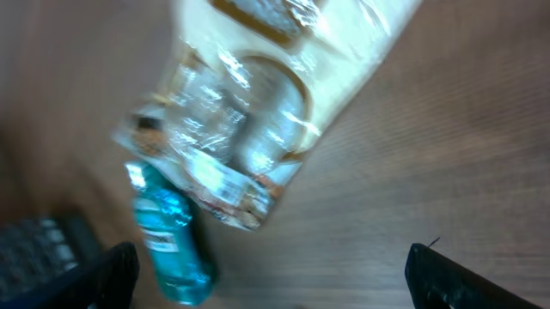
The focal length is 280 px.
Prompt: In Hebrew reading order, which of the green bottle at (163, 215) or the PanTree pouch would be read last?
Response: the green bottle

Prompt: Suppose this photo were printed on window glass so it reads correctly from indoors. Seen from outdoors, is the PanTree pouch to the left or right of the green bottle at (163, 215)?
Response: left

Prompt: A robot reported the green bottle at (163, 215) as the less distant object compared with the PanTree pouch. Was that report accurate?
Response: no

